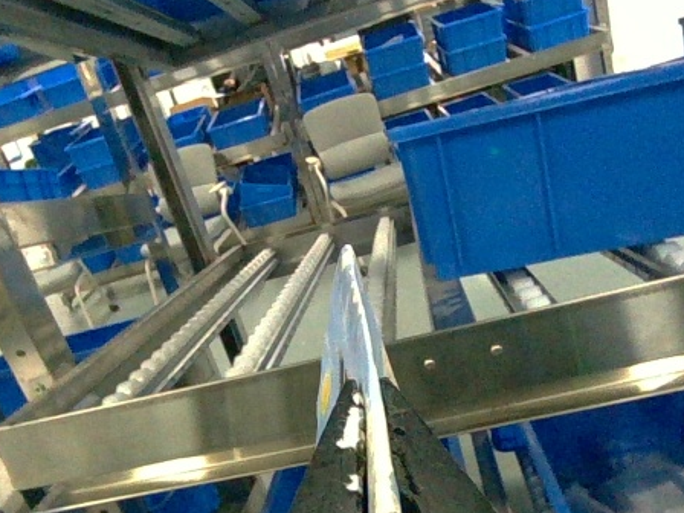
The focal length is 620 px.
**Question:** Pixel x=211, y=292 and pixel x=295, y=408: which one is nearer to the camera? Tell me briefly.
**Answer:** Pixel x=295, y=408 is closest.

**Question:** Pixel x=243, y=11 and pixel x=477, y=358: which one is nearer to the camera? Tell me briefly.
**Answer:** Pixel x=477, y=358 is closest.

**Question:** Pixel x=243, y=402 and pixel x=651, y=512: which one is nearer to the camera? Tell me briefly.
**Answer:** Pixel x=243, y=402 is closest.

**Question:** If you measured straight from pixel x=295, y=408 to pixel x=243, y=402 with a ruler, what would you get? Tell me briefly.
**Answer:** Somewhere around 0.050 m.

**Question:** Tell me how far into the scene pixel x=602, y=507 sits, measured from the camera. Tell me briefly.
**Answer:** 0.963 m from the camera.

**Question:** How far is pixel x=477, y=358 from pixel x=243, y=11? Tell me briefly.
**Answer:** roughly 0.844 m

